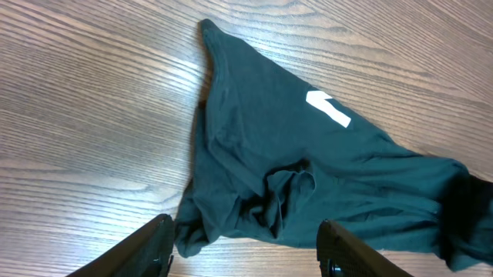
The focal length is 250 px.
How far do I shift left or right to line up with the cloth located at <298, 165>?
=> 0.075m right
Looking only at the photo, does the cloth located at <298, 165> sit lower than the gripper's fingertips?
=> no
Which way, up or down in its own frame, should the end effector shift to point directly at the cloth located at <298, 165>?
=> down
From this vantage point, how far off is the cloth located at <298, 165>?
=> ~0.367m
